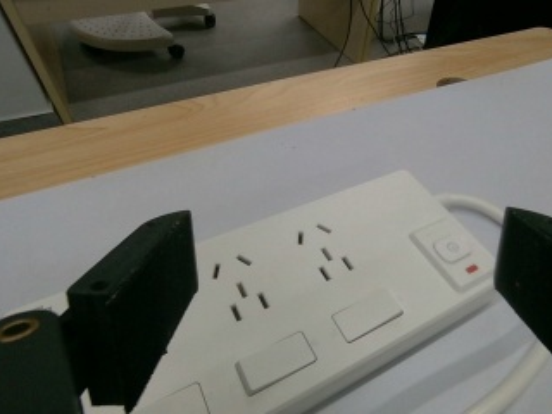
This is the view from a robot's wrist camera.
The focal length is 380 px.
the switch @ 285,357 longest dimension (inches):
1.1
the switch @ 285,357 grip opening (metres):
0.013
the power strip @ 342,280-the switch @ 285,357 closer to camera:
switch
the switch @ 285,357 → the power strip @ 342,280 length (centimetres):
4.5
